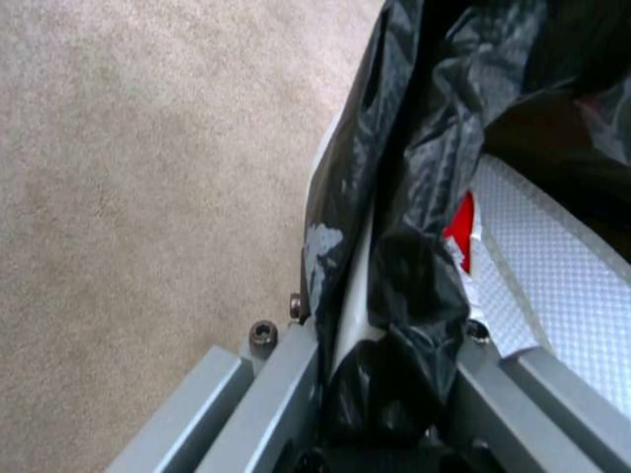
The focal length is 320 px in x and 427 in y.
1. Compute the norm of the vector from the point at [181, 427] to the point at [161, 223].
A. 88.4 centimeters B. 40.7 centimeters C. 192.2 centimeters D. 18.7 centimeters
B. 40.7 centimeters
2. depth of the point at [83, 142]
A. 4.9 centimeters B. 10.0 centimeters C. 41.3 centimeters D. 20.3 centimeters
C. 41.3 centimeters
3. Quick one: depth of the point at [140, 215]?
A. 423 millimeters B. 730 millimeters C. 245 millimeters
A. 423 millimeters
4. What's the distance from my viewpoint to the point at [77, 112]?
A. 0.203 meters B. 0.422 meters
B. 0.422 meters
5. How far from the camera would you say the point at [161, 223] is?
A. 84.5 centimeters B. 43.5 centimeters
B. 43.5 centimeters
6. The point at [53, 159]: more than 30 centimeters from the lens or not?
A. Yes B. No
A. Yes
